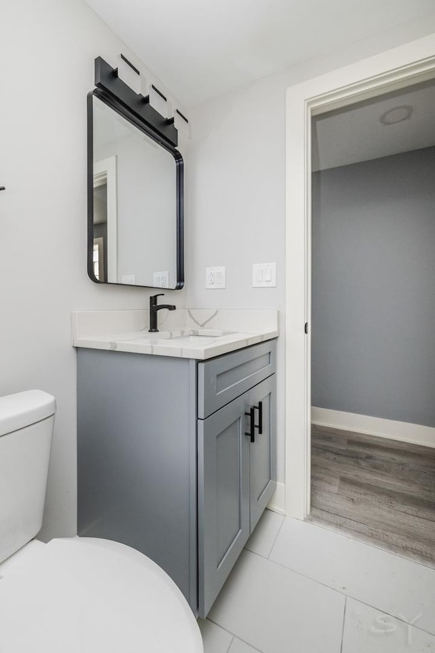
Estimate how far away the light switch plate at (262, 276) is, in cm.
152.1
